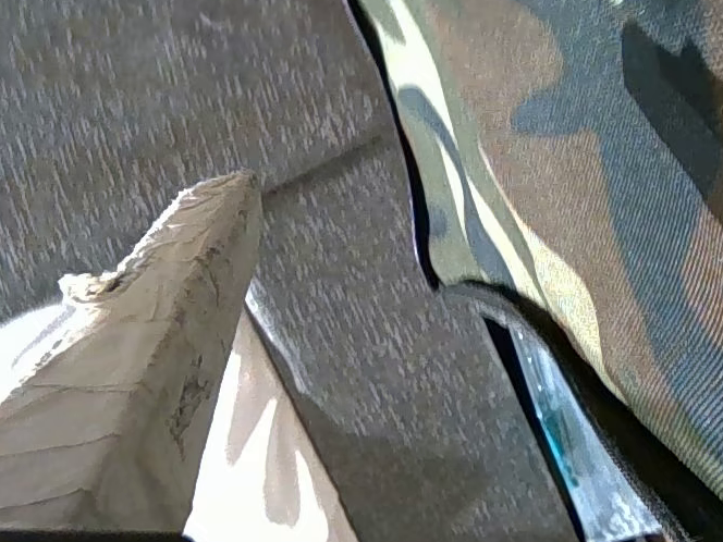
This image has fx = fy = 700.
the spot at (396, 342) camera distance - 72.7 cm
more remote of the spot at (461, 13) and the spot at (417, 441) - the spot at (417, 441)
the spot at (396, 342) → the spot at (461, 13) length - 52.7 cm
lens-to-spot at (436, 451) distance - 74.1 cm
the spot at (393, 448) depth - 73.4 cm
